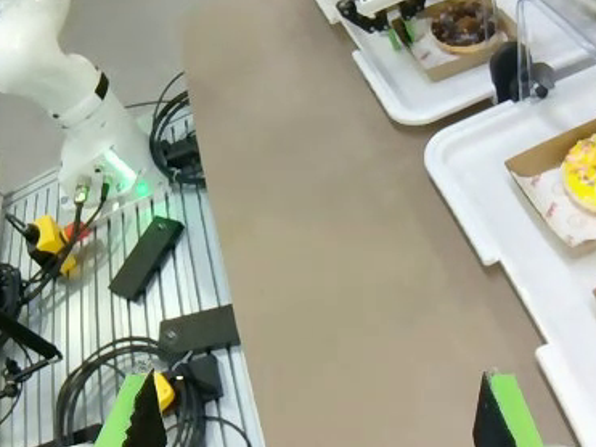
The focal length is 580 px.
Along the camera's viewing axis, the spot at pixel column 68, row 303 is 922 mm out.
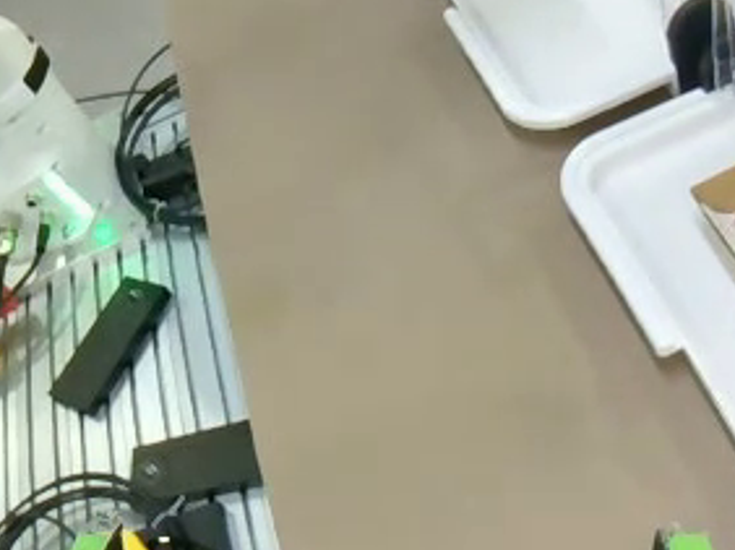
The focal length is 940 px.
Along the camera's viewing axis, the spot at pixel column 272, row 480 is 590 mm out.
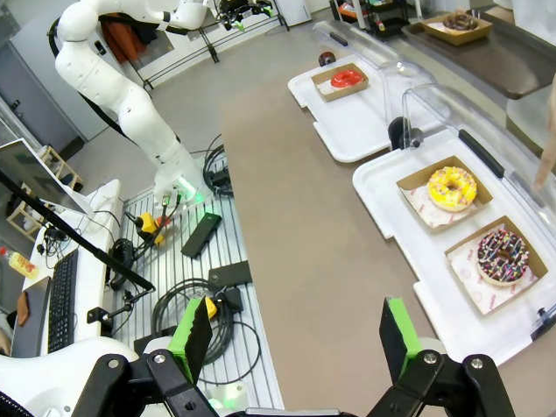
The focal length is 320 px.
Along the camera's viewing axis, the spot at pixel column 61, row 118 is 3948 mm out.
